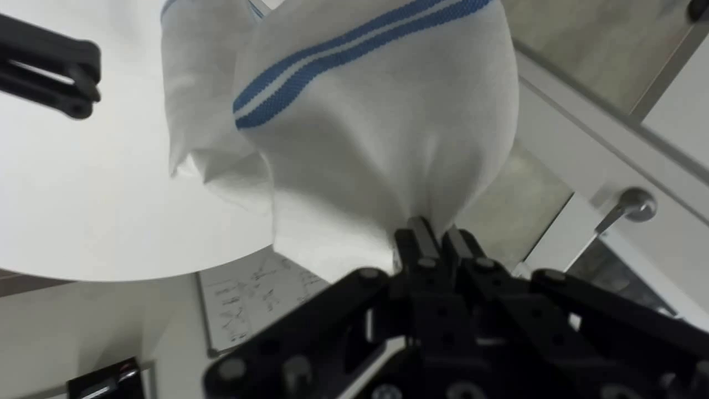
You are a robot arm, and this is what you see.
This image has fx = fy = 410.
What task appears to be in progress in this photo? A robotic gripper appears to be lifting or handling a cloth, perhaps in order to fold it.
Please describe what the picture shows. The picture shows a dark mechanical gripper grasping a white cloth with blue stripes beside a white table, with a whiteboard bearing dark markings and a door with a metal handle in the background.
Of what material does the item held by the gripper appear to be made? Woven fabric, possibly cotton.
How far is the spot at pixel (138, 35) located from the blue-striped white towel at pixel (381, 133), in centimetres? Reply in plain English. Straight-line distance, the spot at pixel (138, 35) to the blue-striped white towel at pixel (381, 133): 52.7 centimeters.
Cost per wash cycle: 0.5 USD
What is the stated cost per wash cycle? 0.5 USD
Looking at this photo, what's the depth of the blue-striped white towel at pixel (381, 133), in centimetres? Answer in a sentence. In camera coordinates, the blue-striped white towel at pixel (381, 133) has a depth of 17.0 centimeters.
